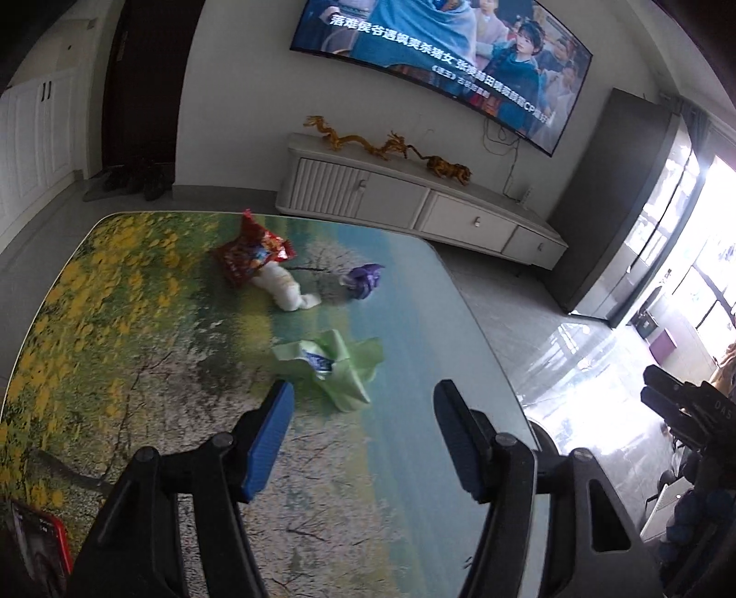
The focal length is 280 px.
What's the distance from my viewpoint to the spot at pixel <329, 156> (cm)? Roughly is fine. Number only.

98

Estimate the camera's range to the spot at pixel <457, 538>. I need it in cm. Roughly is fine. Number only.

17

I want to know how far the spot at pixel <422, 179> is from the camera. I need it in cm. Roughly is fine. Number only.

113

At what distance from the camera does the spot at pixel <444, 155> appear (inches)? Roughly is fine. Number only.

52

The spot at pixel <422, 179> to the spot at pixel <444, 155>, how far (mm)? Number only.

363

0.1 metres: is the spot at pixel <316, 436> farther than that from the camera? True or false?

true

